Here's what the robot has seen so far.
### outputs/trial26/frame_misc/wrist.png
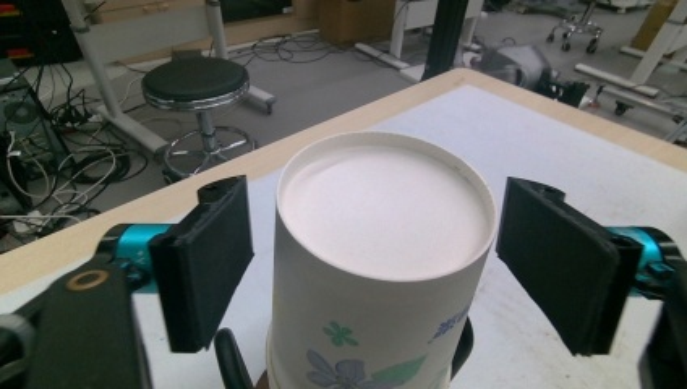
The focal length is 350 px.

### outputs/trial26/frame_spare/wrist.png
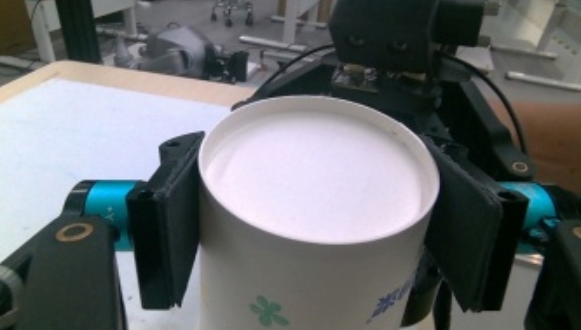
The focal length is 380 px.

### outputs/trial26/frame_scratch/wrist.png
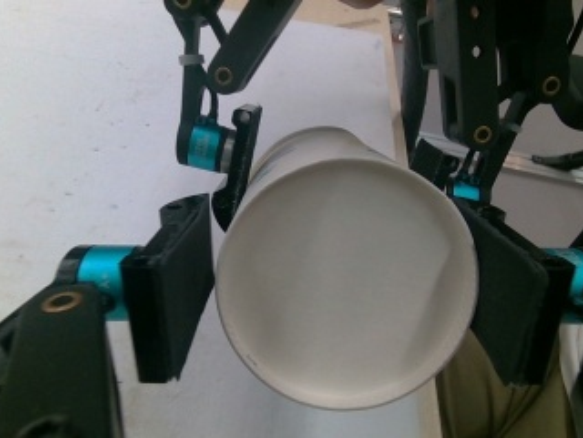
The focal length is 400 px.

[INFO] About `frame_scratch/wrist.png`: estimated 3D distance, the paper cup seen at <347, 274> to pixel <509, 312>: 0.1 ft
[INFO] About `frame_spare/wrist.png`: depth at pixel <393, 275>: 0.3 ft
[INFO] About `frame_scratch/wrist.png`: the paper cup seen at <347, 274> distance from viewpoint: 0.3 ft
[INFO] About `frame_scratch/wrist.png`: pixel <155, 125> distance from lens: 1.0 ft
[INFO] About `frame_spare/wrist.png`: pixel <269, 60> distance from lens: 7.9 ft
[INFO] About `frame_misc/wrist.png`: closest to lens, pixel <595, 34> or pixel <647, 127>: pixel <647, 127>
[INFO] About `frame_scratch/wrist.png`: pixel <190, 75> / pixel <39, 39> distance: 1.1 ft
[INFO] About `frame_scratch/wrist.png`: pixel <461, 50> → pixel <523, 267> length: 0.2 ft
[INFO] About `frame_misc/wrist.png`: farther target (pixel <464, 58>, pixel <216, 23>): pixel <464, 58>
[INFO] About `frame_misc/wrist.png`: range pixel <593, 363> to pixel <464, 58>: 7.7 ft
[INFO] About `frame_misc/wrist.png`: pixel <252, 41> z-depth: 8.3 ft
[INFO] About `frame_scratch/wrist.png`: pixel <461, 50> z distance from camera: 0.4 ft
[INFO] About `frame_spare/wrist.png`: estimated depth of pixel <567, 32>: 10.0 ft
